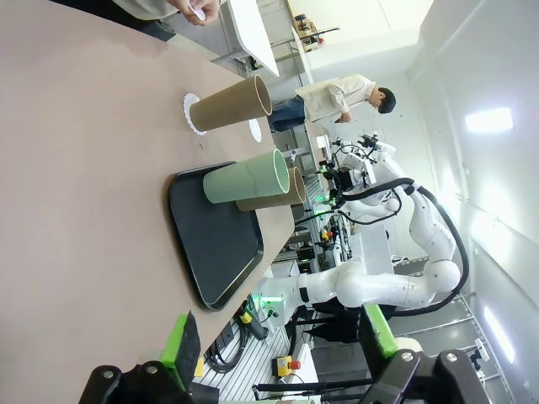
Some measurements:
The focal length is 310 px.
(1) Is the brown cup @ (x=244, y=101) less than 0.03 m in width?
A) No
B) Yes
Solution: A
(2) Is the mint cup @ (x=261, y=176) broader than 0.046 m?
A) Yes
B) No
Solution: A
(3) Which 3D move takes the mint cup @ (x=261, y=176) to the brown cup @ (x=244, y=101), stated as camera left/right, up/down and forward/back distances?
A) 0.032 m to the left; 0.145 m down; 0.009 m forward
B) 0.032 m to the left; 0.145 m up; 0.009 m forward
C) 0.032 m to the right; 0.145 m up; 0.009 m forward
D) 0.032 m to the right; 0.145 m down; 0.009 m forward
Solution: B
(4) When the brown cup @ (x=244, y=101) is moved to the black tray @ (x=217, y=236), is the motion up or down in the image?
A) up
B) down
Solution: B
